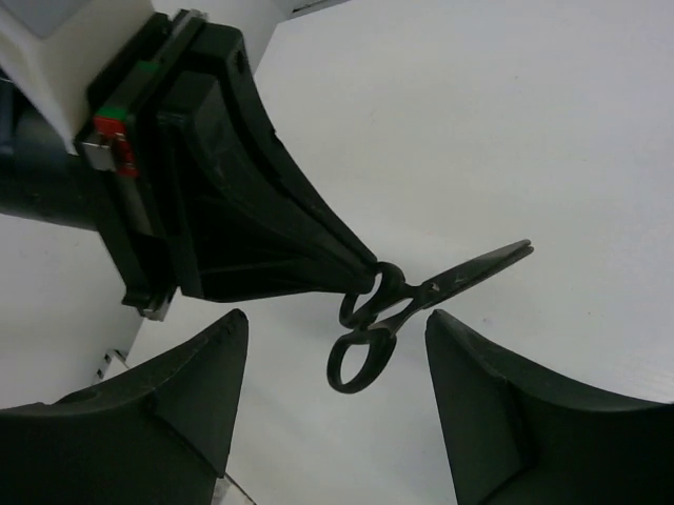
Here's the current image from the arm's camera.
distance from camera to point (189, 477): 90 millimetres.
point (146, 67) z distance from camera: 114 millimetres.
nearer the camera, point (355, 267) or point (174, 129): Point (174, 129).
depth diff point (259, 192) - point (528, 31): -277 millimetres.
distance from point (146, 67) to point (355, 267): 109 millimetres.
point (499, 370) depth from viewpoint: 88 millimetres.
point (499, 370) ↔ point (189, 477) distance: 71 millimetres.
